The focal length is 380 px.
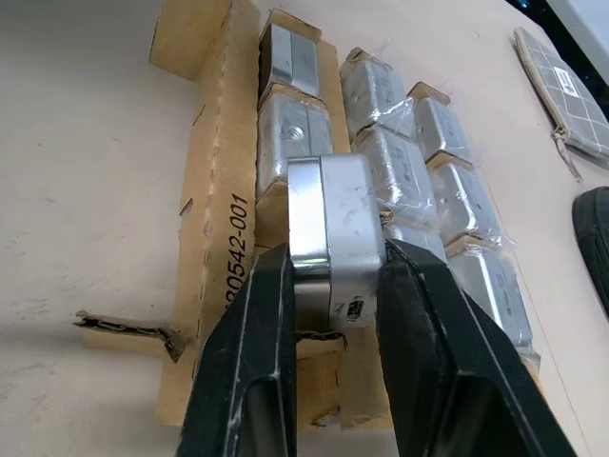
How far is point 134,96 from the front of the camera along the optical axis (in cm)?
16.5

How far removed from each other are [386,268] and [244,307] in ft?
0.105

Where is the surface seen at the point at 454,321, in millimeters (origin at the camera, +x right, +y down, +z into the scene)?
(26, 17, 63)

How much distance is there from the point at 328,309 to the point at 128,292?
0.070m

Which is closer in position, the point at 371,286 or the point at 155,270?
the point at 371,286

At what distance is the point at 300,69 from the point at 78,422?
0.475 ft

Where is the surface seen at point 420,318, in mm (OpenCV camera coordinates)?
(21, 17, 66)

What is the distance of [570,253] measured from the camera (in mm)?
314

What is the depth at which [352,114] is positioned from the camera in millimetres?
179

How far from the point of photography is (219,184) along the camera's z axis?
120 mm

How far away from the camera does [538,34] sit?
642 millimetres

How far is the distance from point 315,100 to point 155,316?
0.101 metres

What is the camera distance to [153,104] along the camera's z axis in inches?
6.64

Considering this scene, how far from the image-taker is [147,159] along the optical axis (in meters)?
0.153

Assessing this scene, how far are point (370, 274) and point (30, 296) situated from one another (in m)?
0.100

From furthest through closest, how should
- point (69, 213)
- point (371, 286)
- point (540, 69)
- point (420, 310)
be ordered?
point (540, 69) > point (69, 213) > point (371, 286) > point (420, 310)

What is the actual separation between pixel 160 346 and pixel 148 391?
0.54 inches

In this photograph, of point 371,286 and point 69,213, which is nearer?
point 371,286

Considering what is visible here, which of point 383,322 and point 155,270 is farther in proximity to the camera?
point 155,270

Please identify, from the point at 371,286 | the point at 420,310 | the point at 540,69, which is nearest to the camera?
the point at 420,310

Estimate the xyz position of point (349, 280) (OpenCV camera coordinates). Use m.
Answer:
(0.012, 0.013, 0.085)

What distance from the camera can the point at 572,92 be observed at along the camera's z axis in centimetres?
46.3

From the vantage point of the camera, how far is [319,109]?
15.0 centimetres
